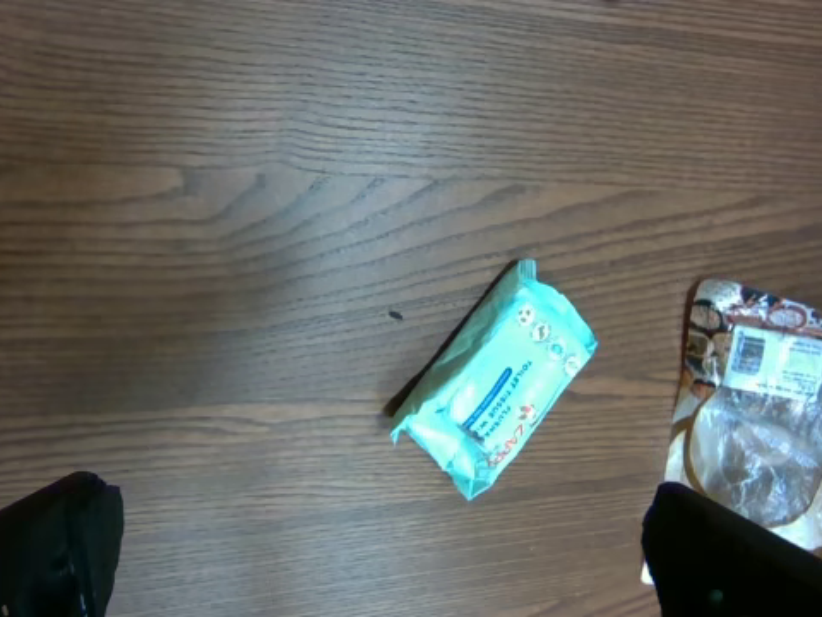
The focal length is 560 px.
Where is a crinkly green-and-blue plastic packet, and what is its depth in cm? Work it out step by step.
Pixel: (490, 386)
Edge pixels: (435, 459), (563, 297)
Span in pixels = √((563 − 435)² + (459 − 297)²) = 206 px
True span ≈ 11.9 cm
Distance from the camera = focal length × true span / span in pixels = 560 × 11.9 / 206 = 32.3 cm
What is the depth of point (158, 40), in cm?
25.7
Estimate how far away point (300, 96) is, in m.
0.278
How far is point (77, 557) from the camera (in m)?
0.087
